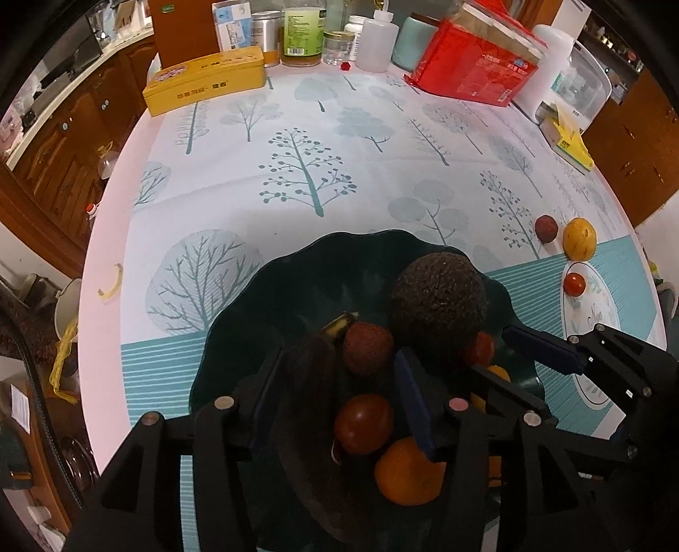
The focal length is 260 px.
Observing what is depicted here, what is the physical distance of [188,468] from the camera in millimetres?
123

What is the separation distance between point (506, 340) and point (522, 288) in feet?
0.342

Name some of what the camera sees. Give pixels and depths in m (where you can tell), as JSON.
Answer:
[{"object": "brown lychee", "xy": [366, 347], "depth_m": 0.135}, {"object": "yellow tin", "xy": [206, 80], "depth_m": 0.239}, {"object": "red package", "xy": [475, 71]}, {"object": "large avocado", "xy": [437, 297], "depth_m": 0.127}, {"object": "dark green wavy plate", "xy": [296, 289], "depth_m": 0.159}]

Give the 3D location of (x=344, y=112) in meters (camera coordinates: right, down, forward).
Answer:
(0.008, -0.215, 0.269)

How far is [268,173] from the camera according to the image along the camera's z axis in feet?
0.707

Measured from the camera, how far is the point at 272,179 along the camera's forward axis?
0.697ft

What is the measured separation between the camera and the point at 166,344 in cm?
15.2

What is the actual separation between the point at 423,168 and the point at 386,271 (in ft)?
0.479

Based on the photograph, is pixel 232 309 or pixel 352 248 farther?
pixel 352 248

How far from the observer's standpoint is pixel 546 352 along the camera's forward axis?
0.365ft

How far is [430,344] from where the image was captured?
0.129 m

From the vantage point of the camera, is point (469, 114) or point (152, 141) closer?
point (152, 141)

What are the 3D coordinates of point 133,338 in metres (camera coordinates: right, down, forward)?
(-0.154, 0.038, 0.149)

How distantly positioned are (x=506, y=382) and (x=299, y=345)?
112mm

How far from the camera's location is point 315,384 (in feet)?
0.422

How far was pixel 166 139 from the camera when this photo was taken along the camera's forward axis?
22.7 centimetres

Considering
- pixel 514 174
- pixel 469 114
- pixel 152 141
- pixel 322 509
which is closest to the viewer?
pixel 322 509

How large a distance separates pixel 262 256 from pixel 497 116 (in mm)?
508
